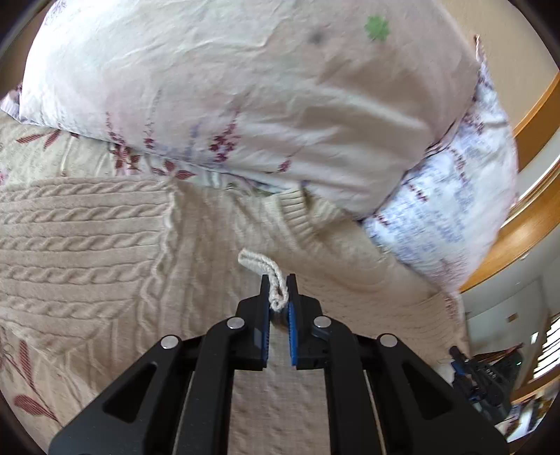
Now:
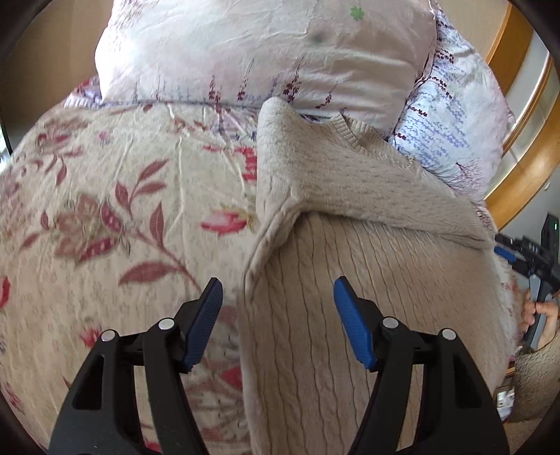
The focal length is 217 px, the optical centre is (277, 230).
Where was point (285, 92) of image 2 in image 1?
[213, 148]
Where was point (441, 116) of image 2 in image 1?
[445, 203]
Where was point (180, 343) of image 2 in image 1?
on the gripper
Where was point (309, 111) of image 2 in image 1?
[253, 175]
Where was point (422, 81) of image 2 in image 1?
[436, 150]
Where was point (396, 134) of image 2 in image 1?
[376, 216]
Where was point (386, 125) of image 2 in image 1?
[367, 207]
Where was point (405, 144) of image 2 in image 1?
[384, 232]
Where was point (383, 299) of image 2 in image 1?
out of view
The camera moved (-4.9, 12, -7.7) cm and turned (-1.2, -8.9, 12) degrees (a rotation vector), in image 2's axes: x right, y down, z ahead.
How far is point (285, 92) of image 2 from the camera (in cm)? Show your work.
In image 1: (213, 148)
Lens distortion: too large to triangulate
Estimated depth ≈ 24.0 cm
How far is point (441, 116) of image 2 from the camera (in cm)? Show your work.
In image 1: (445, 203)
Lens distortion: too large to triangulate
Estimated depth ≈ 27.4 cm
